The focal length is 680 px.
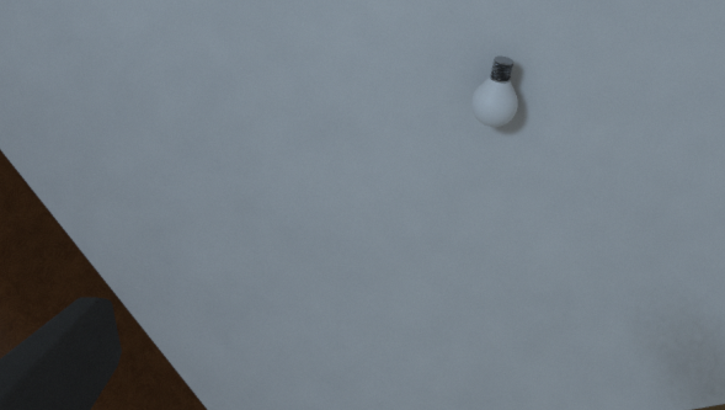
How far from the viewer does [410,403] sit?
572mm

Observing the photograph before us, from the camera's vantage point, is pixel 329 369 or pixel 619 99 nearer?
pixel 619 99

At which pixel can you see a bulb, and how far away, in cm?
(496, 95), 38.7 cm

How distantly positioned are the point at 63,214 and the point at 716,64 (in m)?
0.514

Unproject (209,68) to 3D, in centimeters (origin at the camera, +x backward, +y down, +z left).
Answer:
(-47.4, -9.4, 10.4)

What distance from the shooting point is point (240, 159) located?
0.505 metres

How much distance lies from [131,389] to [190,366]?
0.424ft

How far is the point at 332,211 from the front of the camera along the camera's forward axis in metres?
0.500

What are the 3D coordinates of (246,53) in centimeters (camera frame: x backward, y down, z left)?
(-45.8, -10.1, 7.7)

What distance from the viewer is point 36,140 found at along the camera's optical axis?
56.6cm

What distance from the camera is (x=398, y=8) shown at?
16.00 inches

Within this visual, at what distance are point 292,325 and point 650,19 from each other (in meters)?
0.363

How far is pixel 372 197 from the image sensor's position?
48.2 centimetres

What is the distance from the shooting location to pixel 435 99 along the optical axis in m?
0.428

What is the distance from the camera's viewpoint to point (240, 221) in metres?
0.535

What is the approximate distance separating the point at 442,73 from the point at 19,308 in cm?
48.1
